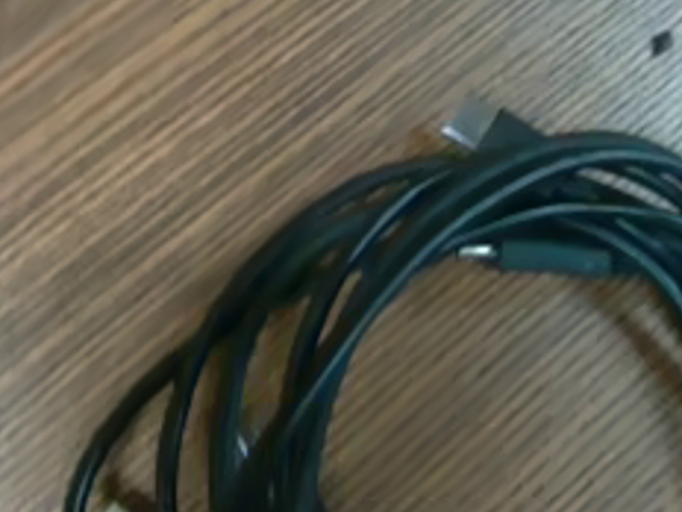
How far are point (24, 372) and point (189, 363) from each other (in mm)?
28

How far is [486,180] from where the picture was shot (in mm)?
153

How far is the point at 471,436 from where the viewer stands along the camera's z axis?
0.17m

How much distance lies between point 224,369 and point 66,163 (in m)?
0.04

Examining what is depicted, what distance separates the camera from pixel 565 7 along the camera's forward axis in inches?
7.32

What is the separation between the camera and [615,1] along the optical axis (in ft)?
0.62

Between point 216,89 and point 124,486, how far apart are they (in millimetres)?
71

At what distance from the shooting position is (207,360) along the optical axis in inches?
6.39

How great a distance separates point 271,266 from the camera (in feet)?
0.53

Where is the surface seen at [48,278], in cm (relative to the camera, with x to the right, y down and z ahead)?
(-4.9, 0.4, 16.2)

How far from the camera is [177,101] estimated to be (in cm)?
17.0

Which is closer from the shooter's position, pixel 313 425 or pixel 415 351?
pixel 313 425

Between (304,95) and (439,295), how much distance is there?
0.04 metres

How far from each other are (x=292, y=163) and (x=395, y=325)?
0.03 metres

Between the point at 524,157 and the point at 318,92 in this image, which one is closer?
the point at 524,157

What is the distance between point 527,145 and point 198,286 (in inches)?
2.40

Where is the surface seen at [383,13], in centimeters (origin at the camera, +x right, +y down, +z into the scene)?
(0.8, -4.5, 17.9)

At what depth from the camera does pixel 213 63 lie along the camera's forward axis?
0.17m

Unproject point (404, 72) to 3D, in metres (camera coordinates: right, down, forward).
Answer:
(0.012, -0.034, 0.178)

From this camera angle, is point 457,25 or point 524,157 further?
point 457,25

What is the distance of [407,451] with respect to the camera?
0.557 feet
